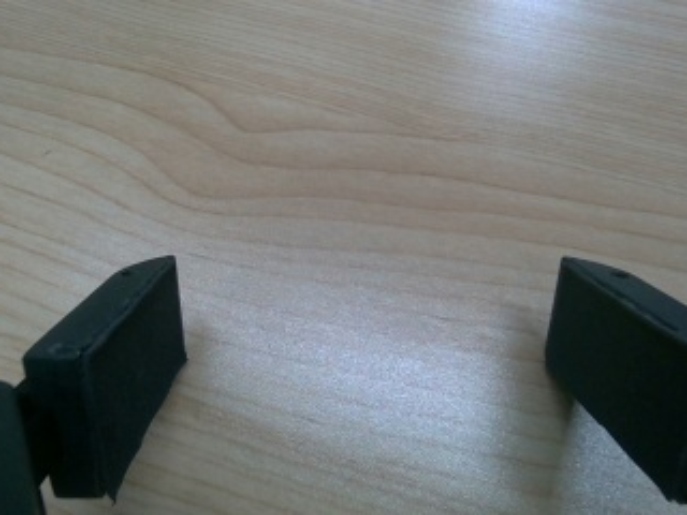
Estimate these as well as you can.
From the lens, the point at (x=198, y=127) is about 13.3 cm away.
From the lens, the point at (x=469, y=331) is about 10.7 cm away.
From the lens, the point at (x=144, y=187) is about 12.2 cm away.
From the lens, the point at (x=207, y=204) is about 12.0 cm away.
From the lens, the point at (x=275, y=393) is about 9.9 cm away.
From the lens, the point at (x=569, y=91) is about 14.5 cm away.
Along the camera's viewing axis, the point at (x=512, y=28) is 15.7 cm out.
